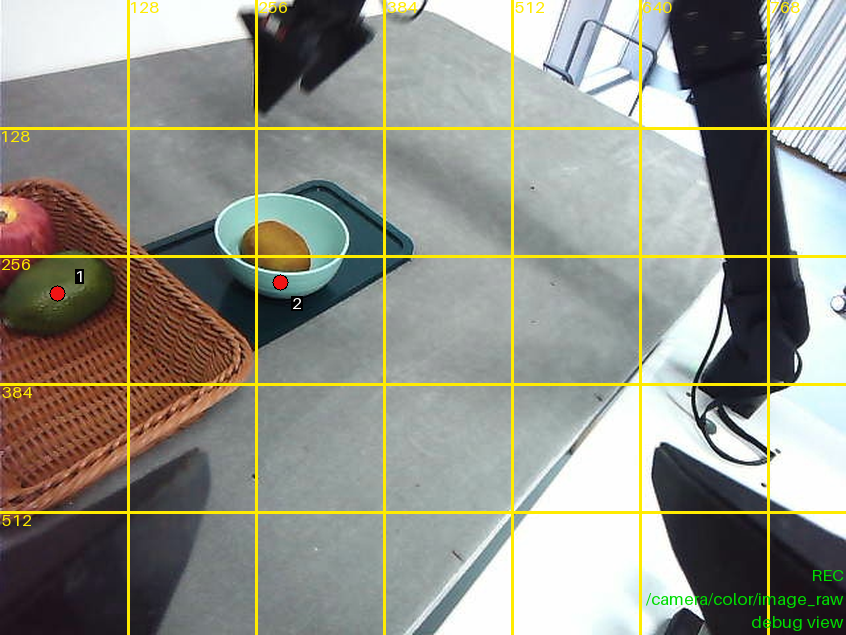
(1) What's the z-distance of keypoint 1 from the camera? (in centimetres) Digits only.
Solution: 45.4
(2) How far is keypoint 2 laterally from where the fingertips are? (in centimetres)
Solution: 13.8 to the left
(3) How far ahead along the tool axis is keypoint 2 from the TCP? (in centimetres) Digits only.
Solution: 41.1
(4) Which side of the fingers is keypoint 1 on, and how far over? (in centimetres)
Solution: 28.4 to the left
